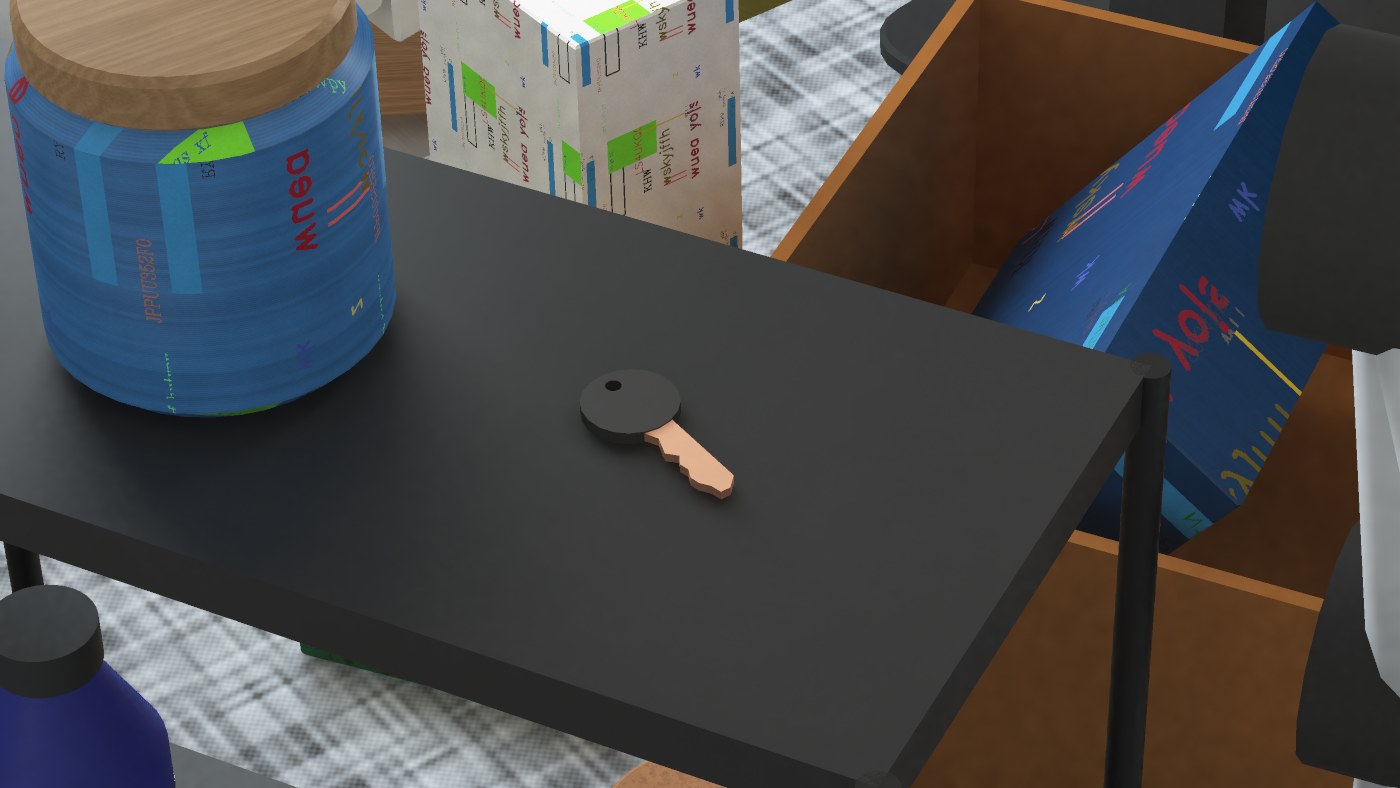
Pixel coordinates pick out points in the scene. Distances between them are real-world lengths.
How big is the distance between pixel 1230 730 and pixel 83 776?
33.4 centimetres

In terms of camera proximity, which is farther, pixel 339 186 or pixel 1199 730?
pixel 1199 730

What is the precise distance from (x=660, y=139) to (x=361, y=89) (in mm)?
371

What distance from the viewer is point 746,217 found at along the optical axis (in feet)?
4.771

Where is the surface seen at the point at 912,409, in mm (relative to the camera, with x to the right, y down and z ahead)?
(51, 4, 940)

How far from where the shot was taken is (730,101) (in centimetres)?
128.7

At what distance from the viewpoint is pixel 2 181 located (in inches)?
40.09

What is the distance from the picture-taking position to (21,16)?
0.899 m

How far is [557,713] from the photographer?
877 millimetres

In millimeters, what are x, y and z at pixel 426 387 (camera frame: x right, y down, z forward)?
(-66, -2, 950)

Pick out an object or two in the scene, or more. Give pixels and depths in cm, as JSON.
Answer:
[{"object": "key", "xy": [650, 420], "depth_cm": 93.3}]

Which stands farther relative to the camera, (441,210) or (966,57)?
(966,57)

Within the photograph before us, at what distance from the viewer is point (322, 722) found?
1.252 meters

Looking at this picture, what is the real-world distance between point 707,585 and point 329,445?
0.103m

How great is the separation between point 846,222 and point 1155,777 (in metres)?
0.219

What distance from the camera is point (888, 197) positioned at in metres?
1.315

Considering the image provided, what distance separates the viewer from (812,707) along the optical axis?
2.827 ft

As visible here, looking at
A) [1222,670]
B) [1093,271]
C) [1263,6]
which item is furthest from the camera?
[1263,6]
